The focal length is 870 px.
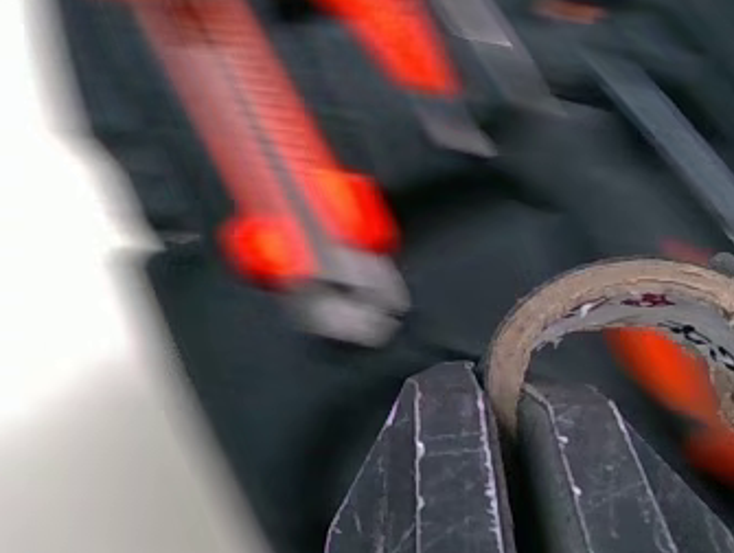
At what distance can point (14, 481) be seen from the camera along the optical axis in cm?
18.6

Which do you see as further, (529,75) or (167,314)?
(529,75)

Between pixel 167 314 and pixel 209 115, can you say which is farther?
pixel 209 115

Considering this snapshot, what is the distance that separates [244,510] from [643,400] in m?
0.074

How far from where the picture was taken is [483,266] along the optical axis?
0.590ft

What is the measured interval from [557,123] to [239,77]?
75mm

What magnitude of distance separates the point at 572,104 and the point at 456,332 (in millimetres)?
64

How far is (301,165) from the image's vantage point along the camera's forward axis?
7.72 inches

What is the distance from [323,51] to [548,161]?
0.204 ft

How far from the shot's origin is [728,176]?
19.1 cm

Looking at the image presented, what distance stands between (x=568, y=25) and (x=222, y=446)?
0.131 m

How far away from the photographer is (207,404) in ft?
0.537

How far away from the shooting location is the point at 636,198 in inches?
7.25

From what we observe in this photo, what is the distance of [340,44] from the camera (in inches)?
8.50

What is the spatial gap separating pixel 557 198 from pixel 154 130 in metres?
0.092

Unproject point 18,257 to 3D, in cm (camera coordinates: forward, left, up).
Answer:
(21.7, 8.3, 0.4)

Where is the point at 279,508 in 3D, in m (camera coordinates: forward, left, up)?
(0.152, 0.015, -0.041)

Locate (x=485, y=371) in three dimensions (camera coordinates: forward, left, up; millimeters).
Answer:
(92, -13, -10)

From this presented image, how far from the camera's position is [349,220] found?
19.0cm

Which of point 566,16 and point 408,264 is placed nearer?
point 408,264

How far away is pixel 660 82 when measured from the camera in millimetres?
206
